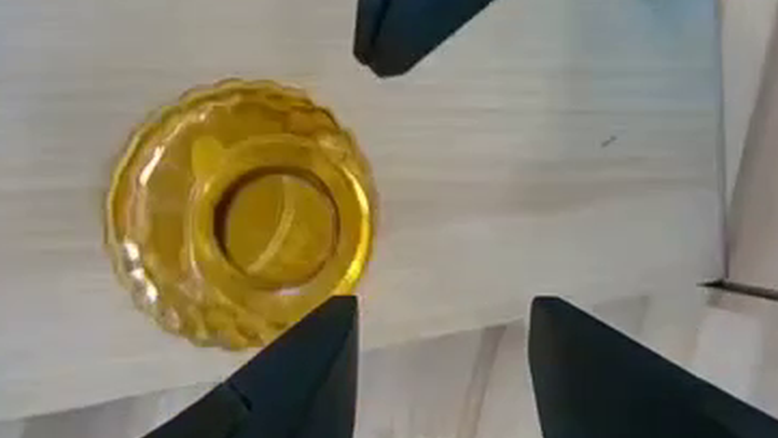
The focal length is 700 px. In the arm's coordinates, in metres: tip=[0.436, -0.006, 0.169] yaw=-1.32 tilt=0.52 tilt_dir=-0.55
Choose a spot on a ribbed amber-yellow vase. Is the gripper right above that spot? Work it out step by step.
Ribbed amber-yellow vase: pixel (242, 238)
Where the gripper would land: (273, 265)
Error right in the picture: about -0.027 m
Error up in the picture: about 0.013 m
Picture right, in the arm's axes = (cos(yaw), sin(yaw)) = (cos(-1.32), sin(-1.32)) = (0.248, -0.969)
Picture up, in the arm's axes = (-sin(yaw), cos(yaw)) = (0.969, 0.248)
Move = error right * picture right + error up * picture up = -0.027 * (0.248, -0.969) + 0.013 * (0.969, 0.248) = (0.006, 0.029) m
New position = tip + move = (0.436, -0.006) + (0.006, 0.029) = (0.442, 0.023) m
Length of the move = sqrt(0.006^2 + 0.029^2) = 0.030 m
Lined up (within 0.02 m)? 0.030 >= 0.02, so no
